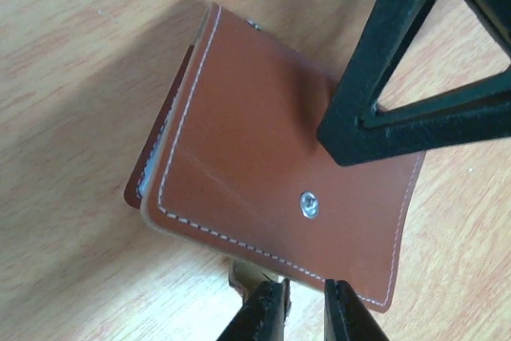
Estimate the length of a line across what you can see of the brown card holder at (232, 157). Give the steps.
Physical size: about 10.1 cm
Edge pixels: (163, 106), (404, 215)
Size in pixels = sqrt((404 - 163)^2 + (215 - 106)^2) = 265 px
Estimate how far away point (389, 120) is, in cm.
11.3
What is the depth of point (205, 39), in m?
0.112
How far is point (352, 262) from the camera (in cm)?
13.2
